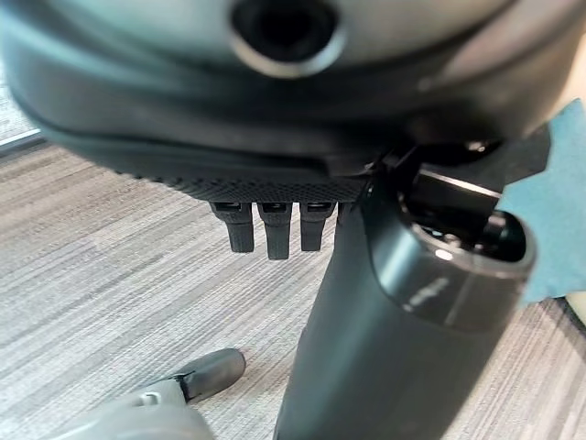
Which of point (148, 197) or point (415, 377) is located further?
point (148, 197)

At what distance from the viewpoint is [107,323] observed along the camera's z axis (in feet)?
1.645

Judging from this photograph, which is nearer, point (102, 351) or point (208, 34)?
point (208, 34)

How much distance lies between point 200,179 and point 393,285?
5.4 cm

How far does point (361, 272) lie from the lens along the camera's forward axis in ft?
0.225

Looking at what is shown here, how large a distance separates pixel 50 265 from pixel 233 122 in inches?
26.16

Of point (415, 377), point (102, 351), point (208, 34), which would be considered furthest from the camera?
point (102, 351)

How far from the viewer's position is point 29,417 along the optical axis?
16.69 inches

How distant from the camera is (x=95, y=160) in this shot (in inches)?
2.48

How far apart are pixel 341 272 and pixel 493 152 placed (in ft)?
0.151

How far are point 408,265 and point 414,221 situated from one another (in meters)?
0.010

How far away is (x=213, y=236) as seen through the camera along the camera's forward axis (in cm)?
62.8

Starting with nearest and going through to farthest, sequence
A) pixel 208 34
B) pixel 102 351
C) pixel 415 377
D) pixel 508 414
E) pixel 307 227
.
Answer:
pixel 208 34, pixel 415 377, pixel 307 227, pixel 102 351, pixel 508 414

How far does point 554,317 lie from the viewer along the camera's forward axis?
0.939 metres

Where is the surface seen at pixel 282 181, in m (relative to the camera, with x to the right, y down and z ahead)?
(-0.007, -0.013, 0.076)

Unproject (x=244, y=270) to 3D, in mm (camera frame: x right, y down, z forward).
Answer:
(-137, 88, 608)

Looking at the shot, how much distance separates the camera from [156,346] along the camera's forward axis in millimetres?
502

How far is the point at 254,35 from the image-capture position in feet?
0.144

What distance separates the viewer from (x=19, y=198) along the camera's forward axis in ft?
1.830

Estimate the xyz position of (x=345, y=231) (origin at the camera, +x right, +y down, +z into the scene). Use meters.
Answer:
(0.011, 0.000, 0.079)

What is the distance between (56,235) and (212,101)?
684 millimetres

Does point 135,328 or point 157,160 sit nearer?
point 157,160
